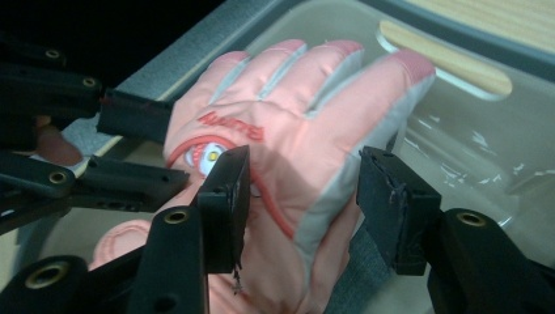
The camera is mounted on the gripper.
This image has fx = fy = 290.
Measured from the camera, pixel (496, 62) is 13.4 centimetres away.
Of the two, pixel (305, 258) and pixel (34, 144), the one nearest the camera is pixel (305, 258).
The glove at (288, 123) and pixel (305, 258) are 4.7 centimetres apart.
